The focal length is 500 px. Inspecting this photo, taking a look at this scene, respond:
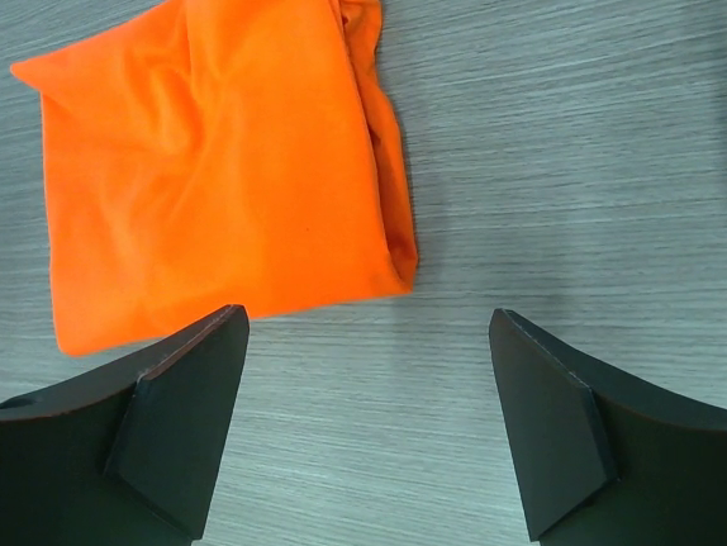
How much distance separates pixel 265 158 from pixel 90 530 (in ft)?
0.659

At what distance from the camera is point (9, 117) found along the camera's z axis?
40.3cm

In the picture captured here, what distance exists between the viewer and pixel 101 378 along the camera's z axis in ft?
0.296

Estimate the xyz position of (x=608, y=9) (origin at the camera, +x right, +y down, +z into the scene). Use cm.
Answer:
(10.9, -11.7, 21.3)

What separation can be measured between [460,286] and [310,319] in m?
0.085

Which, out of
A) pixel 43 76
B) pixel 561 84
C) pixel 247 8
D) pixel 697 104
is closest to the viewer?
pixel 697 104

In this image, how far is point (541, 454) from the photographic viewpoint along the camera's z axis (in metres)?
0.105

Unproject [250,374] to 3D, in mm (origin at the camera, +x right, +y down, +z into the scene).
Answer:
(-65, 59, 289)

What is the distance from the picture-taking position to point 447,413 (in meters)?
0.238

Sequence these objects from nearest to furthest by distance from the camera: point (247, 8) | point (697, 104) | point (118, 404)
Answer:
point (118, 404) → point (697, 104) → point (247, 8)

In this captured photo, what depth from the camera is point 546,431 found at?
0.335ft

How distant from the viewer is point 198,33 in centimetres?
27.2

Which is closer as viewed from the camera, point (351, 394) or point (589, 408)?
point (589, 408)

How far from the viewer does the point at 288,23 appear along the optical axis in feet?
0.805

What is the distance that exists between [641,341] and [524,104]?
11.7 cm

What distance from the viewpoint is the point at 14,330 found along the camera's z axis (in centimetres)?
38.8

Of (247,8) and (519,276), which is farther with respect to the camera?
(247,8)

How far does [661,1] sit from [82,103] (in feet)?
1.057

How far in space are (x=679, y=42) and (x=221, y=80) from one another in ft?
0.741

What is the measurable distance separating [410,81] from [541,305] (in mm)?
130

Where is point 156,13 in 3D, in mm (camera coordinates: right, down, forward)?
(-121, -152, 288)

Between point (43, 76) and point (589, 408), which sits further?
point (43, 76)

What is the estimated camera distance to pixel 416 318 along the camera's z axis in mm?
247
